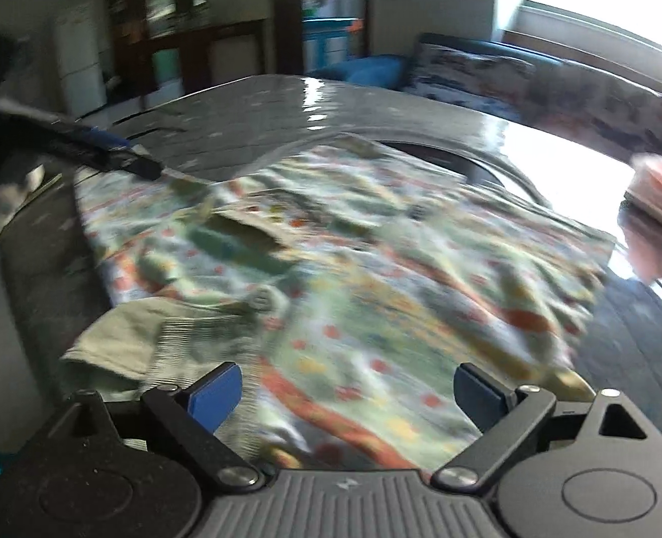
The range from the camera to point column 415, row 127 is 49.8 cm.
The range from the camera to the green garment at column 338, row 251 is 26.8 cm.
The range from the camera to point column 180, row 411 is 7.8 cm.
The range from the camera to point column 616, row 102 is 121.0 cm.
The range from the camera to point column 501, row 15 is 158.8 cm.
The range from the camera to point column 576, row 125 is 136.5 cm.
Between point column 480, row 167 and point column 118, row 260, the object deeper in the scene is point column 480, row 167.
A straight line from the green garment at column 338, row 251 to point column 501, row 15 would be 215.8 cm long.
